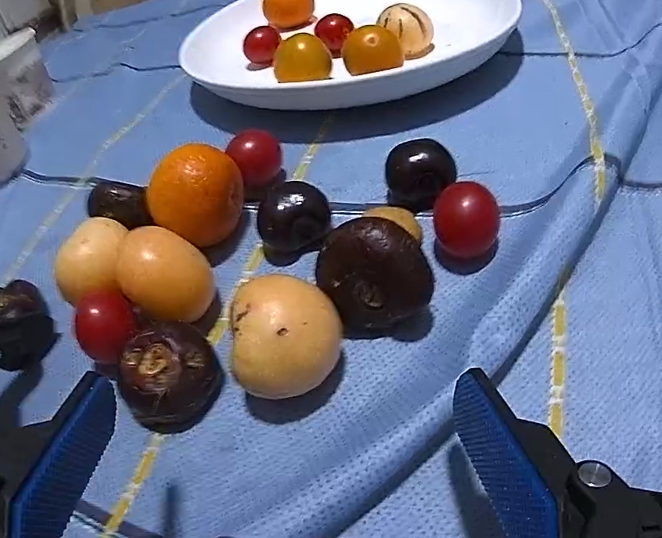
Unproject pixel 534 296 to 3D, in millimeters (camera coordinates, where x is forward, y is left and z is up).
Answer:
(158, -71, -10)

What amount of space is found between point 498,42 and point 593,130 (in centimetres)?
8.6

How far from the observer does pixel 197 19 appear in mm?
486

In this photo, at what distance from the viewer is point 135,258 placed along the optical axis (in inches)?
6.87

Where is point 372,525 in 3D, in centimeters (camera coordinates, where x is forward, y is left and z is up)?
(13.1, -1.4, -7.8)

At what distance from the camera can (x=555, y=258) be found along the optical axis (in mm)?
165

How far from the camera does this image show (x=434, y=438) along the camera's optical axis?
137mm

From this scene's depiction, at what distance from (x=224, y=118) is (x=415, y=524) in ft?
0.875

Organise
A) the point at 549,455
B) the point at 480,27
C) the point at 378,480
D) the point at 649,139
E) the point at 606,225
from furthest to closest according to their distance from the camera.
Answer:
1. the point at 480,27
2. the point at 649,139
3. the point at 606,225
4. the point at 378,480
5. the point at 549,455

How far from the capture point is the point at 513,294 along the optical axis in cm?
15.5

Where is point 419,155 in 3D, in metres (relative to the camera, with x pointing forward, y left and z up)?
(0.204, -0.039, 0.049)

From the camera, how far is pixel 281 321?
0.146 m

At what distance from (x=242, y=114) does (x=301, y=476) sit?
23.7cm

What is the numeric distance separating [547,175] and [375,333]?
0.387 ft

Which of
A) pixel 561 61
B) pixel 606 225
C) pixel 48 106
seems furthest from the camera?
pixel 48 106

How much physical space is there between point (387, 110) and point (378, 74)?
0.147ft

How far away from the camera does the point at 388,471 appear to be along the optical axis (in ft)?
0.428

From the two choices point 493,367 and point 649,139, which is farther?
point 649,139

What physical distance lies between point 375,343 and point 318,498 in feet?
0.216

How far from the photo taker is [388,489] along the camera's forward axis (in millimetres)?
134

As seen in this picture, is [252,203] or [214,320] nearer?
[214,320]

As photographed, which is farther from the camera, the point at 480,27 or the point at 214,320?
the point at 480,27

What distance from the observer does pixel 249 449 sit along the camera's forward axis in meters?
0.156
